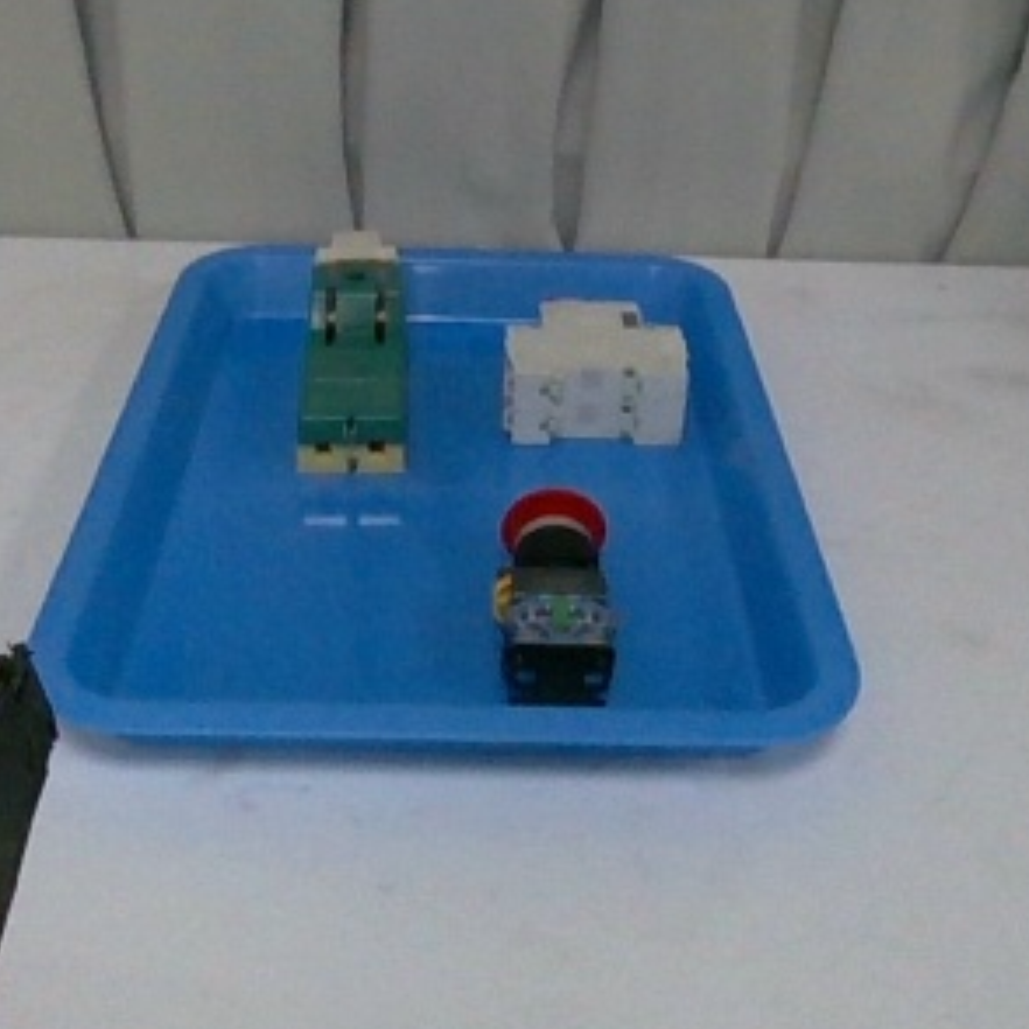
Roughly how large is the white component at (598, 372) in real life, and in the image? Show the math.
Real size ≈ 7.6 cm
Edge pixels: (505, 372), (687, 372)
Size in the image = 687 − 505 = 182 px
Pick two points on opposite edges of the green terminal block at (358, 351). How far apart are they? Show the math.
Real size ≈ 4.2 cm
Edge pixels: (306, 351), (404, 351)
Size in the image = 404 − 306 = 98 px
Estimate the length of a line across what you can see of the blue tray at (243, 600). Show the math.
Real size ≈ 25.7 cm
Edge pixels: (92, 493), (798, 507)
Size in the image = √((798 − 92)² + (507 − 493)²) = 706 px
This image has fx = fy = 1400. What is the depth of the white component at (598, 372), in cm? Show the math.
Depth = focal length × real size / size in the image = 1400 × 7.6 / 182 = 58.5 cm
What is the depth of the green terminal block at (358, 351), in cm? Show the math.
Depth = focal length × real size / size in the image = 1400 × 4.2 / 98 = 60.0 cm
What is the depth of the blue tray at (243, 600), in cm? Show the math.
Depth = focal length × real size / size in the image = 1400 × 25.7 / 706 = 51.0 cm
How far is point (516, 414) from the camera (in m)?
0.591
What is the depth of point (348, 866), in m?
0.404
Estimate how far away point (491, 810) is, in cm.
42.4
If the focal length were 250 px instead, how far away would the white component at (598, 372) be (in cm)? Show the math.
Depth = focal length × real size / size in the image = 250 × 7.6 / 182 = 10.4 cm
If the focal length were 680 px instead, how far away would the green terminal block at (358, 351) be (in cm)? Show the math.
Depth = focal length × real size / size in the image = 680 × 4.2 / 98 = 29.1 cm
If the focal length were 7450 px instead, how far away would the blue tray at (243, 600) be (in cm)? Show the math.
Depth = focal length × real size / size in the image = 7450 × 25.7 / 706 = 271.2 cm
